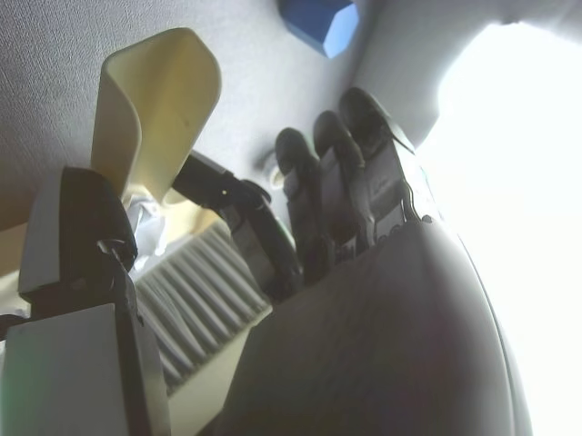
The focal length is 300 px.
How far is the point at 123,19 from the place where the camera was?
0.120 m

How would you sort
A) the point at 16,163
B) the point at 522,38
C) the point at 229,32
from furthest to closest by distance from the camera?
the point at 522,38 → the point at 229,32 → the point at 16,163

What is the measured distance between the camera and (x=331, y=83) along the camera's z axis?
29.5cm

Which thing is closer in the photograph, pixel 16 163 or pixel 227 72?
pixel 16 163

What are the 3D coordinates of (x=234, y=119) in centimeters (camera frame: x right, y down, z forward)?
(-5.7, -8.2, 21.9)

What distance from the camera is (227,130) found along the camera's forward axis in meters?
0.221

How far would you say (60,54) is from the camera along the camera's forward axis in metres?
0.111

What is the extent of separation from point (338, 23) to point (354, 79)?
0.532ft

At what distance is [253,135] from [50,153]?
145mm

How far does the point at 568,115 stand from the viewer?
0.212m

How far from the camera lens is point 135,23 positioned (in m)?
0.124

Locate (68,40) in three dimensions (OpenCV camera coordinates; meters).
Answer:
(-0.092, -0.073, 0.110)

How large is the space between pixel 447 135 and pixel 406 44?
0.301 feet

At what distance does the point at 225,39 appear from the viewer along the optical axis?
16.6 centimetres

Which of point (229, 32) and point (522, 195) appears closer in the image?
point (229, 32)

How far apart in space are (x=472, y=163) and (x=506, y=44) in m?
0.106

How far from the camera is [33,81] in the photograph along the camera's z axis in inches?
4.31

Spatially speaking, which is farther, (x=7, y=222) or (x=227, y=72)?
(x=227, y=72)

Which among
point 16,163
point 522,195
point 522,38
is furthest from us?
point 522,195

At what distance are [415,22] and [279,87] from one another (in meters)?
0.135

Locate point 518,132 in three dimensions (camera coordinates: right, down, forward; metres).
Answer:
(0.171, -0.082, 0.245)

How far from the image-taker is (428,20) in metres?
0.247

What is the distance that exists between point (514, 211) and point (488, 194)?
28mm
